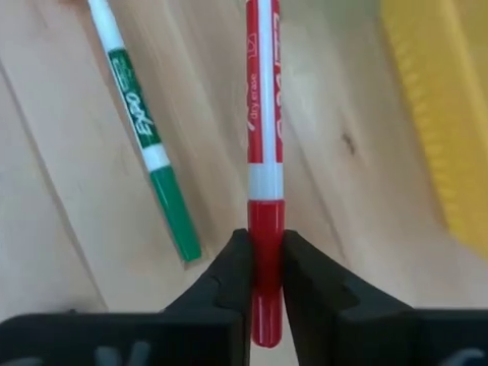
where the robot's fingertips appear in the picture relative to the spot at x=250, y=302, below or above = above
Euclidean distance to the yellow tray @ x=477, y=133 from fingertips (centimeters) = 8.7
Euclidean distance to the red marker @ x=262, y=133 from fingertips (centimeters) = 3.6
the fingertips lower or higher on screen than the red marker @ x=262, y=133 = lower
